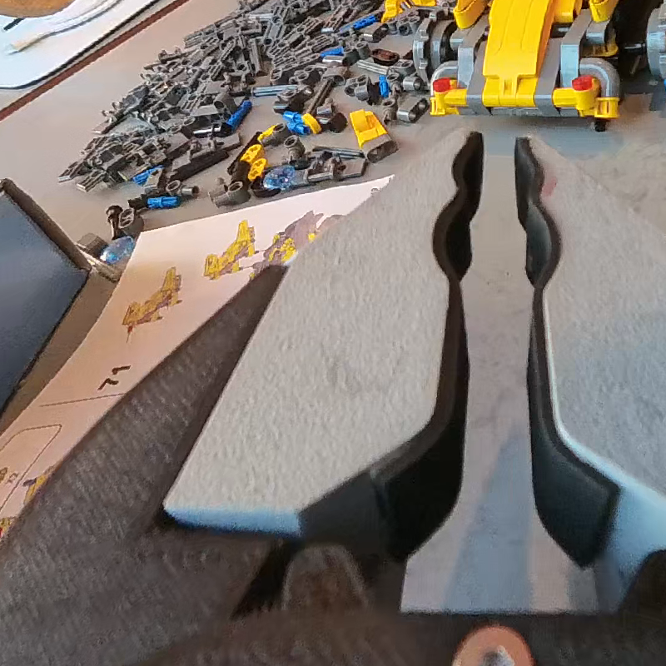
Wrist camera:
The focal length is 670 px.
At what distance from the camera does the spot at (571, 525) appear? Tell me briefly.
I'd estimate 76 millimeters.

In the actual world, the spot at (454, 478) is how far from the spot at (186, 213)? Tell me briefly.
About 290 millimeters apart.

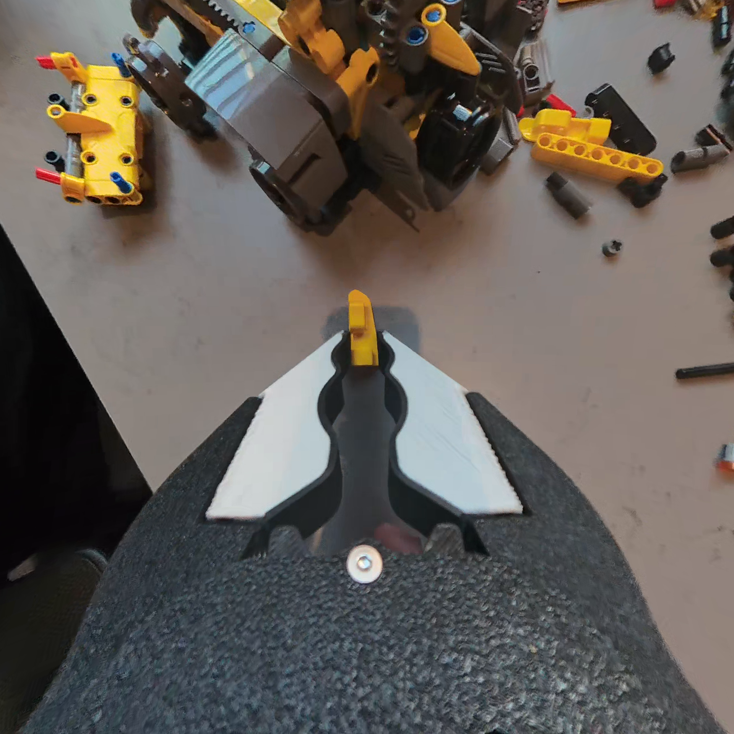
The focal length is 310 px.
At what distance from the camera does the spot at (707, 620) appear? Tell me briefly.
I'd estimate 132 millimeters.

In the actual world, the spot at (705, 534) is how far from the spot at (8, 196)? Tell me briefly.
About 398 millimeters apart.

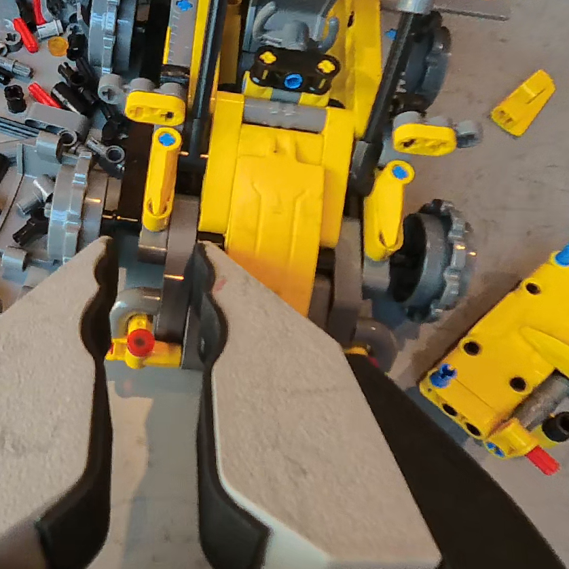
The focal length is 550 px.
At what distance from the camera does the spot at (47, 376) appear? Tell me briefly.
I'd estimate 82 millimeters.

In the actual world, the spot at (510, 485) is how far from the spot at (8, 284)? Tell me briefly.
About 177 millimeters apart.

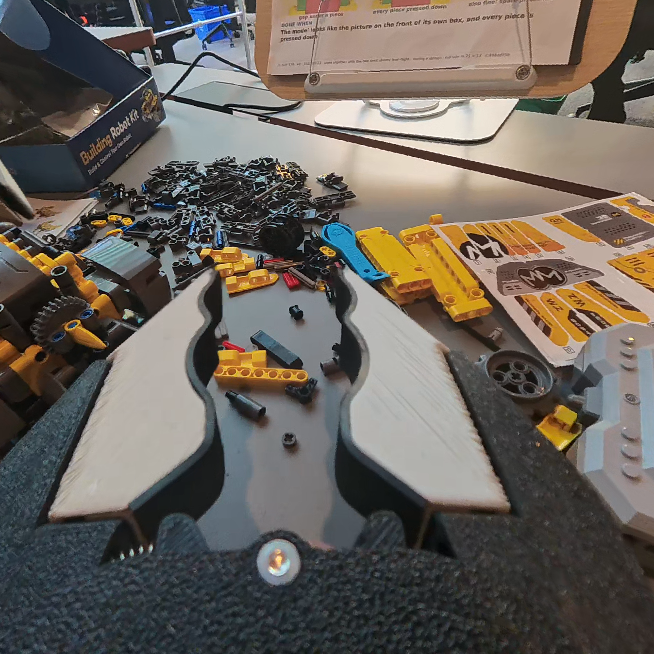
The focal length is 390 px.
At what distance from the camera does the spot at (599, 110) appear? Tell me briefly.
I'd estimate 1818 millimeters.

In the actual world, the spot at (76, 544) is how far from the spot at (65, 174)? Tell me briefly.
About 471 millimeters apart.

